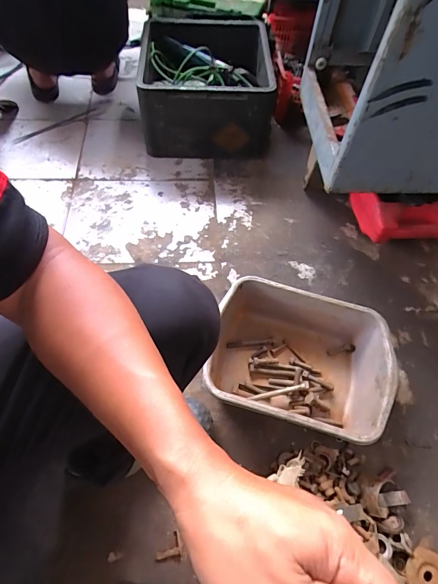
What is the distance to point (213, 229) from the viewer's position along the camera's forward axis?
2.952 feet

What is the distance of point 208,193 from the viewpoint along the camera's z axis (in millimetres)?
938

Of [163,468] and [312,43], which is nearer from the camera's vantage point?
[163,468]

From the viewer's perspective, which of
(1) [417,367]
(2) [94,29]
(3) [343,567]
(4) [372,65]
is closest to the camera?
(3) [343,567]

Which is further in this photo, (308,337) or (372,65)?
(308,337)

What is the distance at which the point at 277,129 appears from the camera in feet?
3.35

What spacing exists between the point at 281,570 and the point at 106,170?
0.97 meters

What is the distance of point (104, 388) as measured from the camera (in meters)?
0.22

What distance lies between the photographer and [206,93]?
0.81 metres

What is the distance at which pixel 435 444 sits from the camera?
66.1cm

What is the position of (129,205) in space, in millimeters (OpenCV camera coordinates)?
(-237, -231, 907)

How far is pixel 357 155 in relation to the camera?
2.126 feet

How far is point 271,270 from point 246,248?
0.09 meters

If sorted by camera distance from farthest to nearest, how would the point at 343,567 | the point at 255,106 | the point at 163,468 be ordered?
the point at 255,106 → the point at 163,468 → the point at 343,567

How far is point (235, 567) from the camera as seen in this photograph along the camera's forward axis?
0.16m

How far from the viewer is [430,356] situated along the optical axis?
0.75 metres

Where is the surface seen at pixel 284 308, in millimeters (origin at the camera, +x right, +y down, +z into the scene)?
(141, 36, 731)

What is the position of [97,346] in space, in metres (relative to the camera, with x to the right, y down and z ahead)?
(-0.084, 0.038, 0.237)

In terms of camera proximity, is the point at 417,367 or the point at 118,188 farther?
the point at 118,188

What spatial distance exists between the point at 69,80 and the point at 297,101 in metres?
0.68

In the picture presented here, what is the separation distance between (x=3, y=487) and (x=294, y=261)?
0.71m

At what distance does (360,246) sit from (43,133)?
0.95 meters

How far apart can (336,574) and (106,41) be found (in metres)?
1.27
